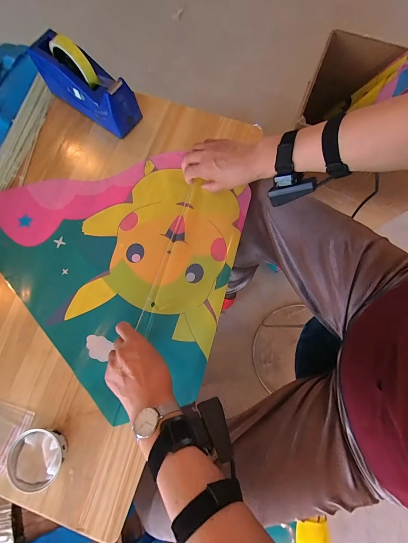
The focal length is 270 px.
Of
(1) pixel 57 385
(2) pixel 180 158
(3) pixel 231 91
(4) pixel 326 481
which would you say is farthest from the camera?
(3) pixel 231 91

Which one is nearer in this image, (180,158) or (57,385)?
(57,385)

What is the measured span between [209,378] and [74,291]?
66.2 centimetres

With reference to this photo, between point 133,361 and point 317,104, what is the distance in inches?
42.19

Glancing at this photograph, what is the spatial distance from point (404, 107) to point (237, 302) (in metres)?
0.811

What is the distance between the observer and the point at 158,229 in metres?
0.526

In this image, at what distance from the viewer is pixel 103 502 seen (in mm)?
427

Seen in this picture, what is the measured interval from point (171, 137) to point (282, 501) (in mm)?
692

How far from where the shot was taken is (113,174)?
1.899ft

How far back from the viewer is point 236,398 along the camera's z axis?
3.205 ft

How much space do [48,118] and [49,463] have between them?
0.651 m

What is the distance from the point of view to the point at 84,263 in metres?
0.519

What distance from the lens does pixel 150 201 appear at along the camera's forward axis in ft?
1.776

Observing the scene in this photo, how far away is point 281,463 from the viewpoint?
0.424m

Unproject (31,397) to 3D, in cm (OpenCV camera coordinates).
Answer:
(-29.4, 21.4, 46.6)

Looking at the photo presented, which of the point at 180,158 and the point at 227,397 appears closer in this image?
the point at 180,158

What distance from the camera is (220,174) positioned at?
458 mm

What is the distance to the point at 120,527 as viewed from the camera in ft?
1.392

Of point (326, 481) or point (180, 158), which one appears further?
point (180, 158)

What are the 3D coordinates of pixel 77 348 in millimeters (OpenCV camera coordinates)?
(-221, 134, 480)

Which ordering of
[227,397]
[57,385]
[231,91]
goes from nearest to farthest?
[57,385] < [227,397] < [231,91]

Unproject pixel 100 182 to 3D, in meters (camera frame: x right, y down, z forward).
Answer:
(-0.210, -0.180, 0.555)

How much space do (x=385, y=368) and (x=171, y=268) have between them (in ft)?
1.160
